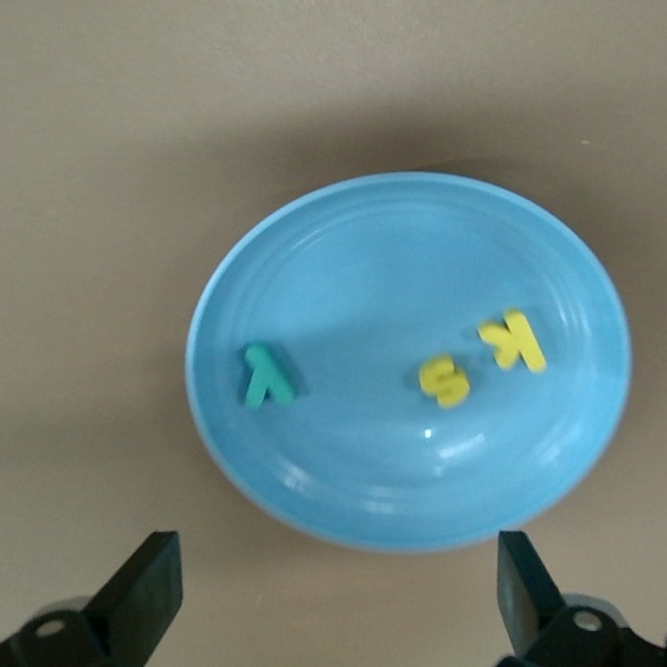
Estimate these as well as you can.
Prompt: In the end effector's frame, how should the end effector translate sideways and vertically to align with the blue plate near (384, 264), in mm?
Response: Right by 14 millimeters, up by 88 millimeters

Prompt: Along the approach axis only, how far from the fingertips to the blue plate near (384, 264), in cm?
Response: 7.9 centimeters

